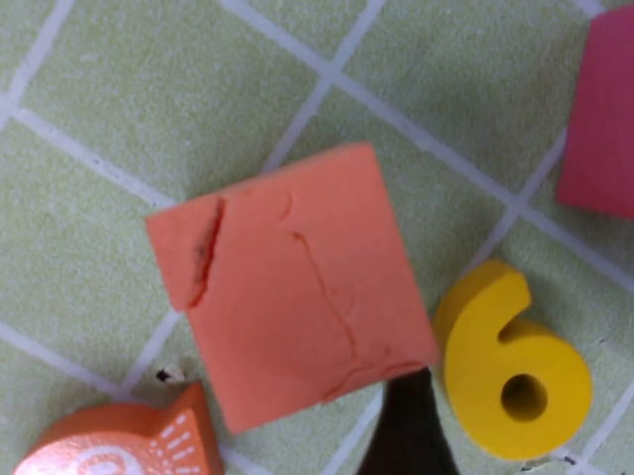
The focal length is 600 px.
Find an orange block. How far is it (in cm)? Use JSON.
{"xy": [284, 264], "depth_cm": 9.0}
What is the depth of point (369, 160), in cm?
9.1
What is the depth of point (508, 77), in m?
0.133
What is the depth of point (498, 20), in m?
0.131
